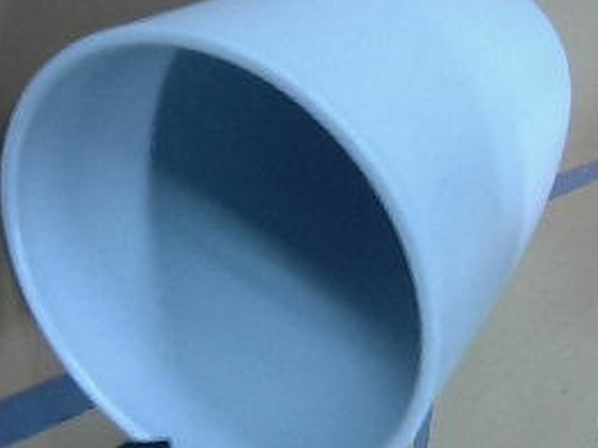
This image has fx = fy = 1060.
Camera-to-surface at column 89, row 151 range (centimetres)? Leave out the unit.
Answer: 19.0
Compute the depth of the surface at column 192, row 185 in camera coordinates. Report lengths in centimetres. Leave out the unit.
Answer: 21.7
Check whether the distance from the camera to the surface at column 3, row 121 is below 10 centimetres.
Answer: nope
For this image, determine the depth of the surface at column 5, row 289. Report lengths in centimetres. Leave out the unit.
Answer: 18.7
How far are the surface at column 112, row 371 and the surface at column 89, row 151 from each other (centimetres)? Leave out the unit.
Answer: 4.0
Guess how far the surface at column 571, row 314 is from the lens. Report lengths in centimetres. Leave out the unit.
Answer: 46.9
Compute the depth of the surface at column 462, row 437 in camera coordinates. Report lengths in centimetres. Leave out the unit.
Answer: 39.0
